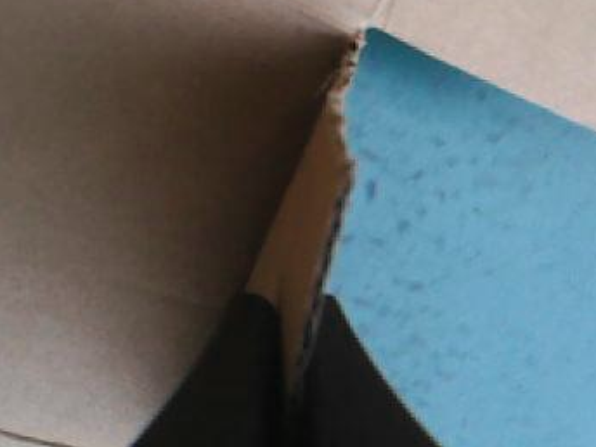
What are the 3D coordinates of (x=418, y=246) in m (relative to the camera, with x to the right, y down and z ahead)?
(0.031, 0.006, 0.220)

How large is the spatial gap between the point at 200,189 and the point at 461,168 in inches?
2.80

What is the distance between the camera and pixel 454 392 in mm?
242

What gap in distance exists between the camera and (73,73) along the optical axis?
167mm

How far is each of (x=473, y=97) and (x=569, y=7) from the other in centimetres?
3.1

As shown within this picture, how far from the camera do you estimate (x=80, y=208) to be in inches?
7.01

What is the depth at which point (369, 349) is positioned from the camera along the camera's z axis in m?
0.222

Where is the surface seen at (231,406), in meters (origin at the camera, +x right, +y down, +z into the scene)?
(-0.007, 0.019, 0.090)

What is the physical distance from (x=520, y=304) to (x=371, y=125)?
7.4cm

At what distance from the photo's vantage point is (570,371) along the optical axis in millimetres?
259

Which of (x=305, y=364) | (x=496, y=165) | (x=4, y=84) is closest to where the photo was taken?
(x=305, y=364)

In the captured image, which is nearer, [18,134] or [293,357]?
[293,357]

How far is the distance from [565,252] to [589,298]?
0.019m

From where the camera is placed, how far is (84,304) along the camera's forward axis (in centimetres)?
18.7

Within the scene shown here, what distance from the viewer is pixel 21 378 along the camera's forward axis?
189mm

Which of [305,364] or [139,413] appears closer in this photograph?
[305,364]

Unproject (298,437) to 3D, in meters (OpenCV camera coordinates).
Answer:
(0.000, 0.023, 0.098)

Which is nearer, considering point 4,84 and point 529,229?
point 4,84

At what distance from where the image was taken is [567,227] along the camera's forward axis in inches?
9.46

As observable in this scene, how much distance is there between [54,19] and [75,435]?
3.71 inches

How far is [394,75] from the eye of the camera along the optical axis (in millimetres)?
199

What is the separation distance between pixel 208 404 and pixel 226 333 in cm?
1.6

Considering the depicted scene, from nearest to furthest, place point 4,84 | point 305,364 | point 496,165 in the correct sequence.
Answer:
point 305,364, point 4,84, point 496,165
